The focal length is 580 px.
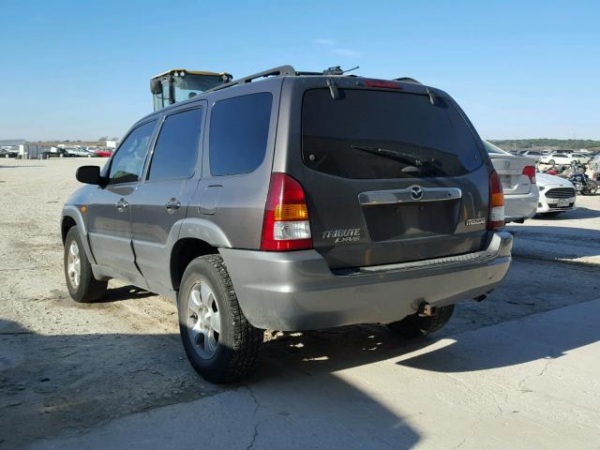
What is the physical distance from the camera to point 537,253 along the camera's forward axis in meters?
9.12

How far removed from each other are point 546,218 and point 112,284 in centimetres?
1109

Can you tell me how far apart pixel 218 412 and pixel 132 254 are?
197 cm

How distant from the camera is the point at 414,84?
423cm

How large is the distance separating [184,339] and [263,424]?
111 cm

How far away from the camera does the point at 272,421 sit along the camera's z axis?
11.3 ft

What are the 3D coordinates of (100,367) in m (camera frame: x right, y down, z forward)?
(-1.47, 1.06, 4.32)

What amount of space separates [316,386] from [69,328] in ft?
8.53

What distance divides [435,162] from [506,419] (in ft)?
5.60

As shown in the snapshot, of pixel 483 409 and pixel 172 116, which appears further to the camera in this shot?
pixel 172 116

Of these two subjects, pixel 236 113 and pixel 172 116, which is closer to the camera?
pixel 236 113

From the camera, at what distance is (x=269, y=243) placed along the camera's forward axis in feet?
11.2

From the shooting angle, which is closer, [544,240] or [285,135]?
[285,135]

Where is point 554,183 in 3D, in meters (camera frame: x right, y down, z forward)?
(6.17, -1.01, 14.15)

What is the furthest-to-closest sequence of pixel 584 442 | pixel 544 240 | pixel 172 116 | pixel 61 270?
1. pixel 544 240
2. pixel 61 270
3. pixel 172 116
4. pixel 584 442

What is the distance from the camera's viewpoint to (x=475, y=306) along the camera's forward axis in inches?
241

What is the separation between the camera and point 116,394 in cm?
384

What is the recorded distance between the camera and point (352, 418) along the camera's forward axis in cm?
348

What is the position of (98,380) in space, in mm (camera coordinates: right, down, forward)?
(-1409, 1087, 4086)

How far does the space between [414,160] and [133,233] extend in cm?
249

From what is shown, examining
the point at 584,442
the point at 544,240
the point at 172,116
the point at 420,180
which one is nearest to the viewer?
the point at 584,442

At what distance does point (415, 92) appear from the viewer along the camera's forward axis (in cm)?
416

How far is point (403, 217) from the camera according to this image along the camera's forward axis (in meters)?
3.77
